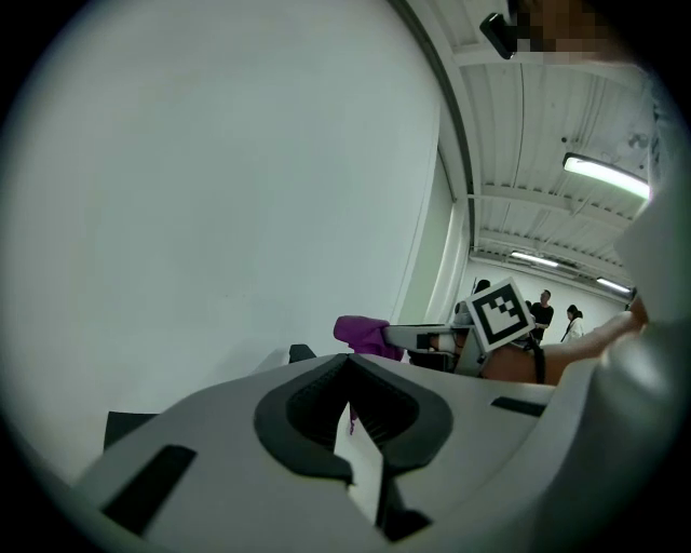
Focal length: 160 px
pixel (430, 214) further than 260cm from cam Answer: No
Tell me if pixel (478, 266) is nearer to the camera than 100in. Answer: No
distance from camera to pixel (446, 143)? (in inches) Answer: 48.9in
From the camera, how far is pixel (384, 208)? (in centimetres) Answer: 51.5cm
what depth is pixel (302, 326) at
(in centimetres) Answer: 38.1cm
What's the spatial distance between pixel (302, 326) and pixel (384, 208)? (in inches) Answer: 17.4in
